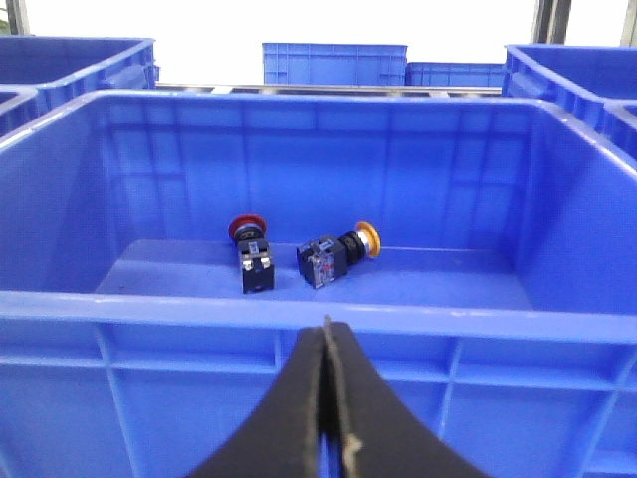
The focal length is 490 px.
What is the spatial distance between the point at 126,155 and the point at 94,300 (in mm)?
330

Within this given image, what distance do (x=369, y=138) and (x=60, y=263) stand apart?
0.291m

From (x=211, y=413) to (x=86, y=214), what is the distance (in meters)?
0.286

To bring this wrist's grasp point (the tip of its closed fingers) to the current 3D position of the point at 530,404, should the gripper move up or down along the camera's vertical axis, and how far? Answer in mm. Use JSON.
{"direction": "down", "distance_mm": 43}

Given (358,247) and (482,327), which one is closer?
(482,327)

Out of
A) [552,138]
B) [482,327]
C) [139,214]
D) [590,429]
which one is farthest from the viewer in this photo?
[139,214]

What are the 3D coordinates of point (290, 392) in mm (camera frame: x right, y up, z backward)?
(-4, -28, -83)

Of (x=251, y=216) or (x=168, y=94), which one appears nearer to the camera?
(x=168, y=94)

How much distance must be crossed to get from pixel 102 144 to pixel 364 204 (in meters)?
0.260

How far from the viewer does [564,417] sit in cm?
21.1

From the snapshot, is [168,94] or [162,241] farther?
[162,241]

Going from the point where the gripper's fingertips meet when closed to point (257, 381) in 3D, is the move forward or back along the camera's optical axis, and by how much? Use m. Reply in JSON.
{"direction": "forward", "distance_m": 0.091}

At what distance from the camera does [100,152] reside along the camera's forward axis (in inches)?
18.18

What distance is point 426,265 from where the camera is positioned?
1.644 feet

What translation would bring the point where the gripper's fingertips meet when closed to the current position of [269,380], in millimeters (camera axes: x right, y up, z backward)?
(-22, -33, -90)

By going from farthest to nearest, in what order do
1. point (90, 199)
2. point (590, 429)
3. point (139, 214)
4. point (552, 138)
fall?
point (139, 214)
point (90, 199)
point (552, 138)
point (590, 429)

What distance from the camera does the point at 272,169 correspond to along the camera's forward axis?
0.490 metres

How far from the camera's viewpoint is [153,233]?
0.530 m

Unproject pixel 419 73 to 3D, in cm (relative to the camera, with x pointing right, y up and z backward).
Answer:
(37.4, 55.5, -177.3)

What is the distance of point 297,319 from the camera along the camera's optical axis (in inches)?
7.22

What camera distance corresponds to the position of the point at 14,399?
0.713ft

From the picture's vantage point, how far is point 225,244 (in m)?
0.529

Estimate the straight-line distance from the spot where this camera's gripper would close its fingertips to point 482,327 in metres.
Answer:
0.088

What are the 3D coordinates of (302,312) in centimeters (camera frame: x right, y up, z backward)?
(-0.5, -3.2, -18.6)

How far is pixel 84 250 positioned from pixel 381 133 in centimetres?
29.0

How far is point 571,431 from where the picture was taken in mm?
216

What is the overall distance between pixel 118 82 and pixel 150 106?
0.190 meters
